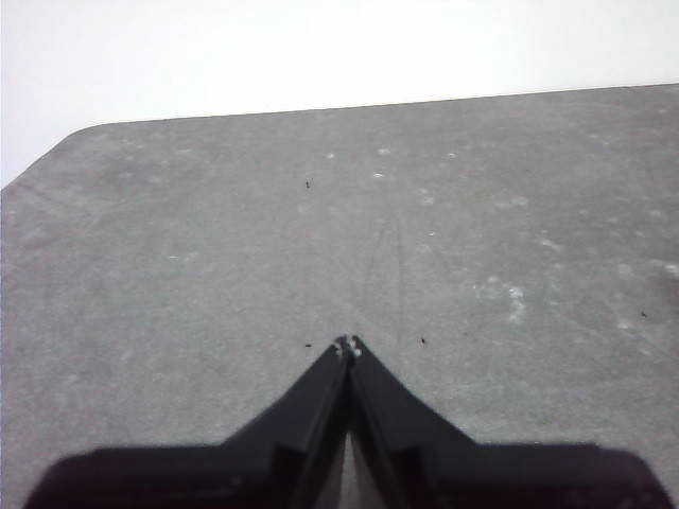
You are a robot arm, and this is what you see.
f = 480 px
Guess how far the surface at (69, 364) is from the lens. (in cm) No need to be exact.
roughly 31 cm
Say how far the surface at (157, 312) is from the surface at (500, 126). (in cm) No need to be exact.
roughly 50 cm
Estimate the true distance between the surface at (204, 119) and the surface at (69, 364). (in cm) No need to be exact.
roughly 51 cm
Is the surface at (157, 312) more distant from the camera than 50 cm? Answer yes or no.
no
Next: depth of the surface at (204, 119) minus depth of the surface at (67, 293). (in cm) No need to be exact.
roughly 36 cm
